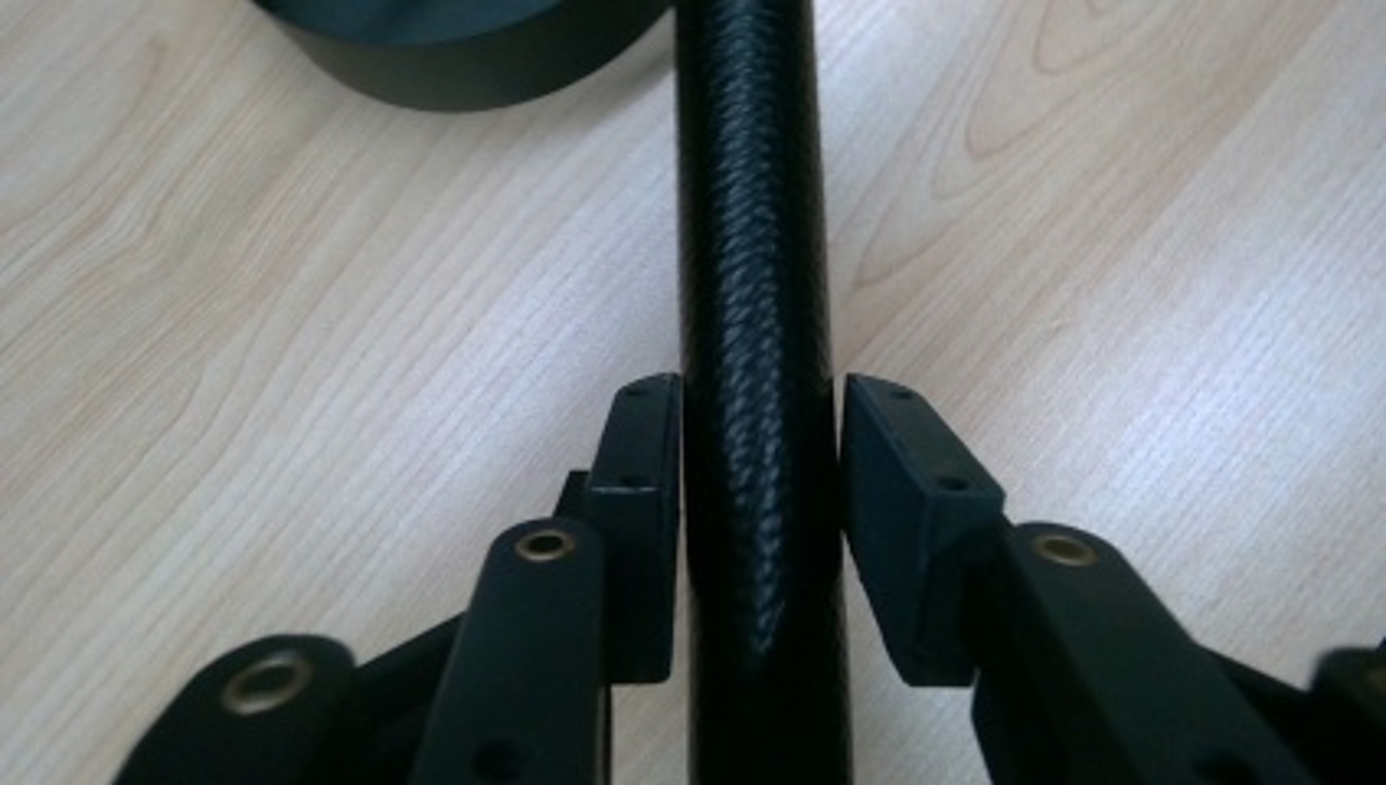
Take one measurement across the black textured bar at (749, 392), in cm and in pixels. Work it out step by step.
Real span ≈ 2.0 cm
Edge pixels: (686, 394), (830, 390)
Span in pixels = sqrt((830 - 686)^2 + (394 - 390)^2) = 144 px
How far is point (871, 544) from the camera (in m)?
0.089
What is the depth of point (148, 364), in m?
0.207
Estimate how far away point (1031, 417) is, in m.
0.174
